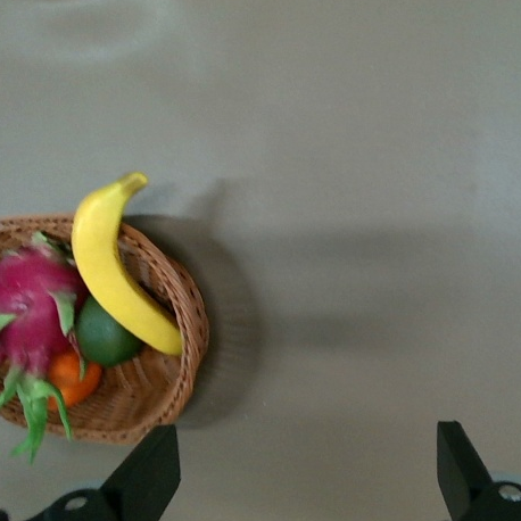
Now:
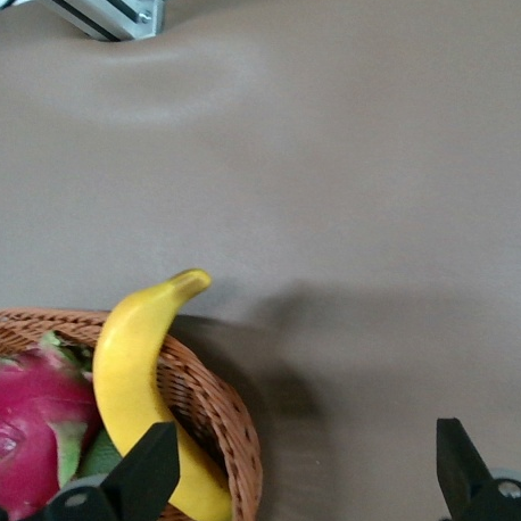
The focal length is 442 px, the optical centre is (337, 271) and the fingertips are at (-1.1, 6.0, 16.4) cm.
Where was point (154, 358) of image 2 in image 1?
[114, 238]
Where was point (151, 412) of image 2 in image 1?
[118, 275]
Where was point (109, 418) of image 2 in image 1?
[89, 280]
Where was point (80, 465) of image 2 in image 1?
[75, 320]
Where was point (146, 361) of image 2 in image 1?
[108, 239]
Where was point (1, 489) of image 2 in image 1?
[23, 336]
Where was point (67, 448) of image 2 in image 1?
[64, 308]
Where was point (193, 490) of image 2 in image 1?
[155, 327]
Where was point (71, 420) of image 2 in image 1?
[64, 290]
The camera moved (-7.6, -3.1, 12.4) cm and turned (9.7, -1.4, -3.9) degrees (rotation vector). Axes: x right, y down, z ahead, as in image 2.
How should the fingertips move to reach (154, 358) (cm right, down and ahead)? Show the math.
Match in image 1: (114, 238)
Lens distortion: small
Without the rotation = (114, 238) rotated by (-9.7, 1.4, 3.9) degrees = (128, 298)
Shift in y = 298 - 358 = -60 px
Pixels from centre = 298 - 271 = 27 px
Depth = (focal length * move down - pixels from centre * move ahead) / shift = (442 * (-3.1) - 27 * 12.4) / (-60) = (-1370.2 - 334.8) / (-60) = -1705 / (-60) = 28.4 cm
Right of the camera ~ -11.8 cm
Down from the camera ~ 5.7 cm
Offset = (right, down, depth) - fingertips = (-11.8, 5.7, 28.4) - (-1.1, 6.0, 16.4) = (-10.7, -0.3, 12.0) cm
Between the fingers? no
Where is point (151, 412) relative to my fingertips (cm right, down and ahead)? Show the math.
Match in image 1: (118, 275)
Lens distortion: small
Without the rotation = (118, 275) rotated by (-9.7, 1.4, 3.9) degrees = (126, 335)
Shift in y = 335 - 412 = -77 px
Pixels from centre = 335 - 271 = 64 px
Depth = (focal length * move down - pixels from centre * move ahead) / shift = (442 * (-3.1) - 64 * 12.4) / (-77) = (-1370.2 - 793.6) / (-77) = -2163.8 / (-77) = 28.1 cm
Right of the camera ~ -11.9 cm
Down from the camera ~ 9.1 cm
Offset = (right, down, depth) - fingertips = (-11.9, 9.1, 28.1) - (-1.1, 6.0, 16.4) = (-10.8, 3.1, 11.7) cm
Between the fingers? no
